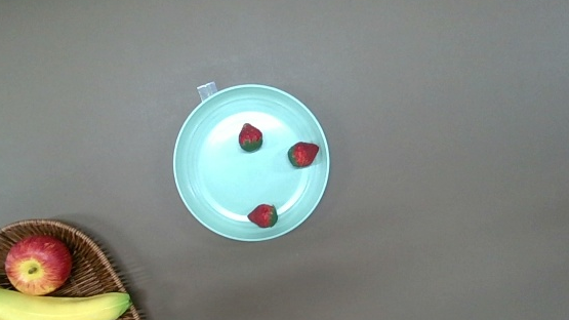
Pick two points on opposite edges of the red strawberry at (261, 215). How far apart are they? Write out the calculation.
Real size ≈ 3.9 cm
Edge pixels: (247, 215), (277, 215)
Size in the image = 277 − 247 = 30 px
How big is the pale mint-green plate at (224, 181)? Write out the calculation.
Real size ≈ 19.8 cm
Edge pixels: (173, 163), (329, 163)
Size in the image = 329 − 173 = 156 px
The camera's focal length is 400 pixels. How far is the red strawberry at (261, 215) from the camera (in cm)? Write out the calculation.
Distance = focal length × real size / size in the image = 400 × 3.9 / 30 = 52.0 cm
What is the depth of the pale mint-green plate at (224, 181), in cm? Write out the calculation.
Distance = focal length × real size / size in the image = 400 × 19.8 / 156 = 50.8 cm
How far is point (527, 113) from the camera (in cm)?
51.3
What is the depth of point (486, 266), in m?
0.544
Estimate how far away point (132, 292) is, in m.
0.557
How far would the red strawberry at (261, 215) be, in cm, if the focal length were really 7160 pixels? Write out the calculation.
Distance = focal length × real size / size in the image = 7160 × 3.9 / 30 = 930.8 cm
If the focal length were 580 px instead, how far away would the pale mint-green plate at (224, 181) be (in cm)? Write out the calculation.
Distance = focal length × real size / size in the image = 580 × 19.8 / 156 = 73.6 cm
